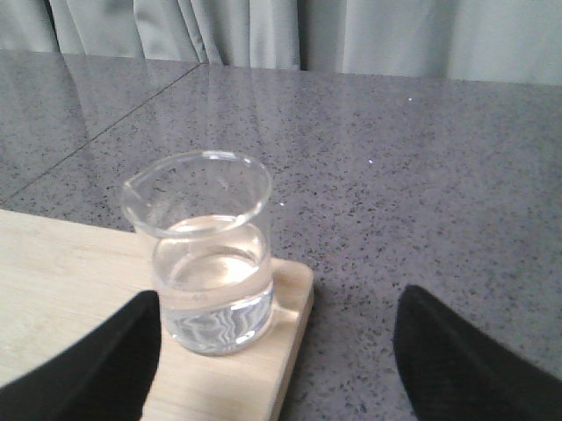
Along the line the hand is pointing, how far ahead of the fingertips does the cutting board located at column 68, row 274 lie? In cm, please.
7.3

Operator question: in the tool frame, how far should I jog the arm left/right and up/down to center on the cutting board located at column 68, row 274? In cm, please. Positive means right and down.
(-9.6, 2.8)

